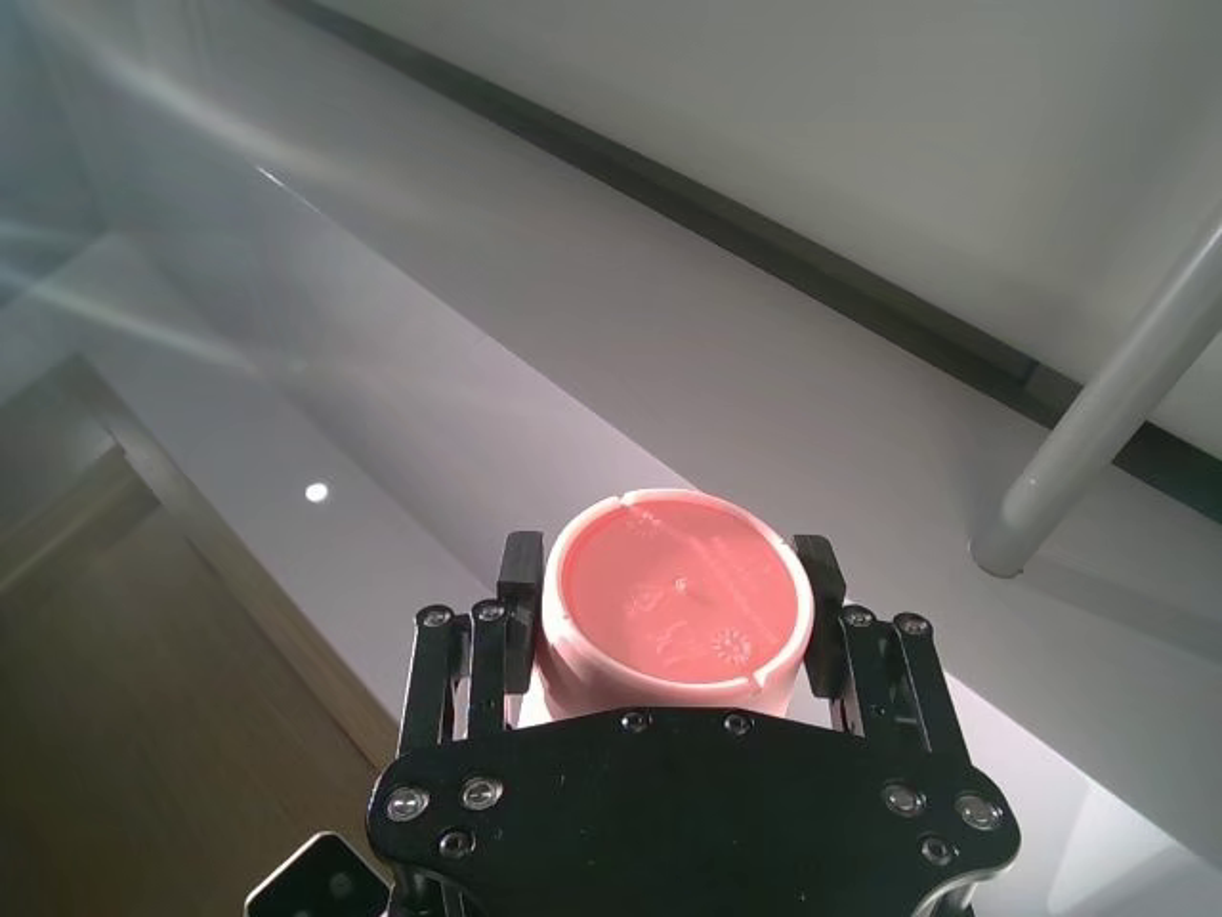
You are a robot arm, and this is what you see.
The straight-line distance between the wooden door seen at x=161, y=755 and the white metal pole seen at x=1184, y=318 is 134.6 centimeters.
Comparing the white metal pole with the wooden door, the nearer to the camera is the white metal pole.
